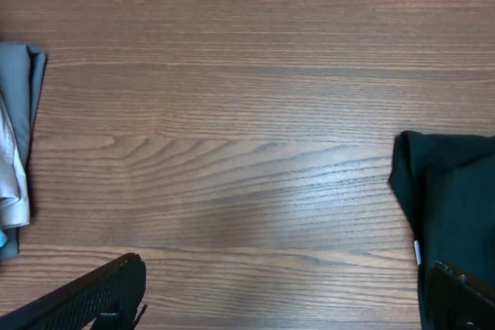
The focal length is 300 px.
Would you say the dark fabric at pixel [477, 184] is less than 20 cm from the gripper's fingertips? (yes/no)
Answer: no
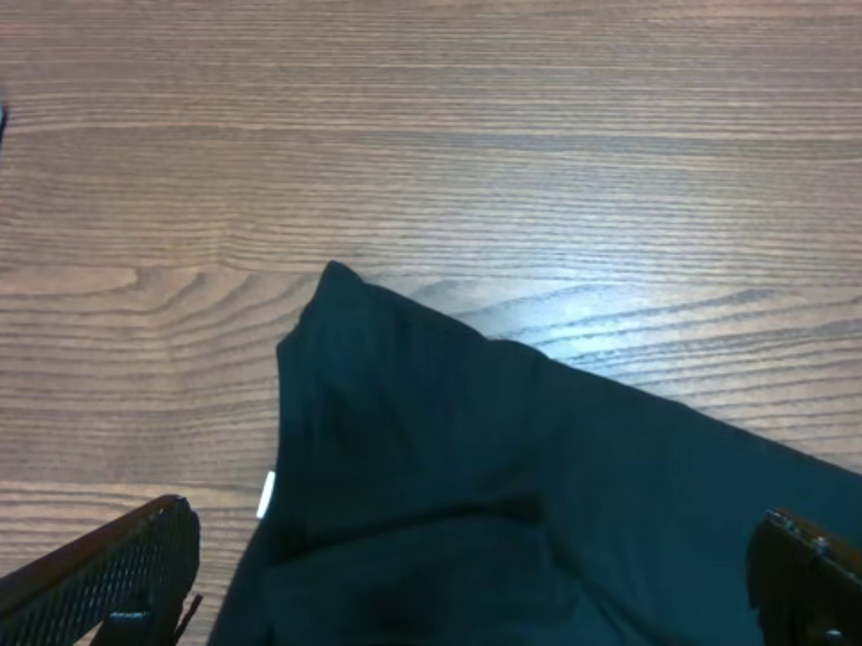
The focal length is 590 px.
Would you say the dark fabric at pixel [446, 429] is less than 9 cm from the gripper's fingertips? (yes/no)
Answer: no
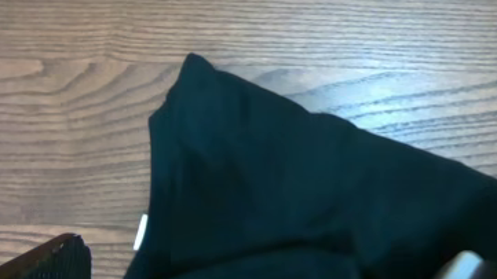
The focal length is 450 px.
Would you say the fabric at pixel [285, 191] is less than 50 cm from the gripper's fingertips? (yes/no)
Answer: yes
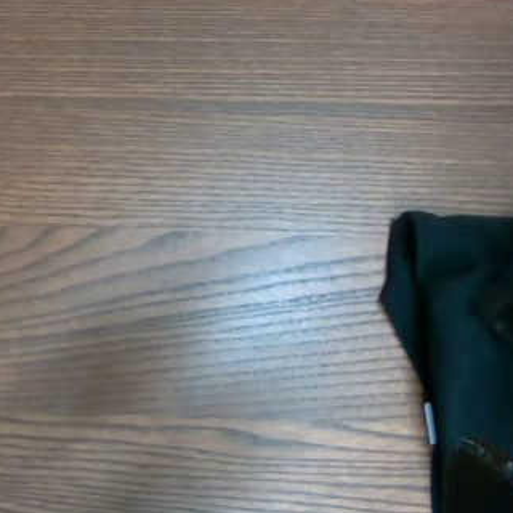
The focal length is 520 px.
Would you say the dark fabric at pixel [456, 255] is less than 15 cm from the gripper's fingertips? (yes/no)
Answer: no
